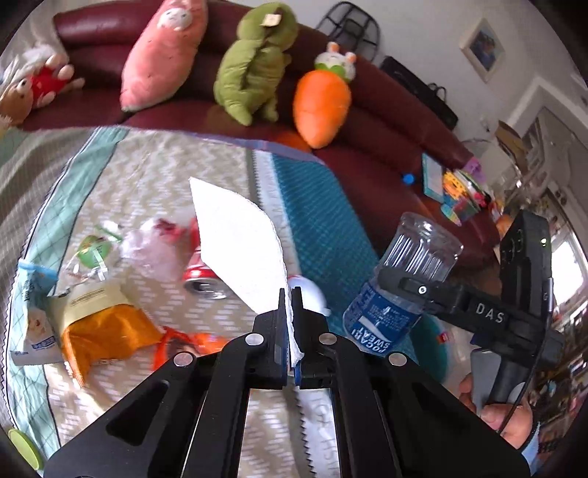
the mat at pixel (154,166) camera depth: 33.8 cm
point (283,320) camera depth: 9.0 cm
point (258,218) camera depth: 12.7 cm
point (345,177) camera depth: 75.6 cm
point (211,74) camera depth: 65.0 cm
